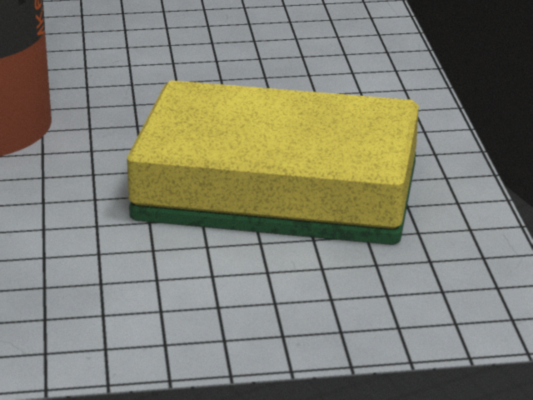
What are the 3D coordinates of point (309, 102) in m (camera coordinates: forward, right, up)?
(0.571, 0.016, 0.036)

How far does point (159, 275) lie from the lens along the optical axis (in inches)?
20.43

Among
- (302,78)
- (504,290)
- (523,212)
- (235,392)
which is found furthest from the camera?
(302,78)

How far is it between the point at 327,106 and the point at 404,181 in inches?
2.24

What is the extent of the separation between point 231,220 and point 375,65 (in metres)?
0.15

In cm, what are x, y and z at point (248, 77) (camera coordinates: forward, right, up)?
(64.9, -0.7, 5.1)

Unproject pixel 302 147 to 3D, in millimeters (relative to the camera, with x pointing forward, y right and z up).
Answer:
(541, 13, 18)

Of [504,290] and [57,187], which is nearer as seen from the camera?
[504,290]

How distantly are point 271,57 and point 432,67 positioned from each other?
0.07m

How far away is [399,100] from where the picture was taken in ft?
1.88

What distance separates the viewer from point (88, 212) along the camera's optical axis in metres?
0.55

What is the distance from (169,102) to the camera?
1.871 ft

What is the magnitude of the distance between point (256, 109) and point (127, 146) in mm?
60

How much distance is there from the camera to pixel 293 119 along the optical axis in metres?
0.56

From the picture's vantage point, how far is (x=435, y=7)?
277.3 centimetres

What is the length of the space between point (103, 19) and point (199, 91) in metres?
0.14

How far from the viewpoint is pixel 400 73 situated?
653 millimetres

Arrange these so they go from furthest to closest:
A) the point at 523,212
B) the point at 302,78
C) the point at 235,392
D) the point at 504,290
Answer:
the point at 302,78, the point at 523,212, the point at 504,290, the point at 235,392

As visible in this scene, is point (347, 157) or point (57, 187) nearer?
point (347, 157)

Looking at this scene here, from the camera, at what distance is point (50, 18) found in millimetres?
701

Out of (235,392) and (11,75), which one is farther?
(11,75)

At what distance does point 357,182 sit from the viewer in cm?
52.5

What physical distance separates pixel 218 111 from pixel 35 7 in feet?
0.26
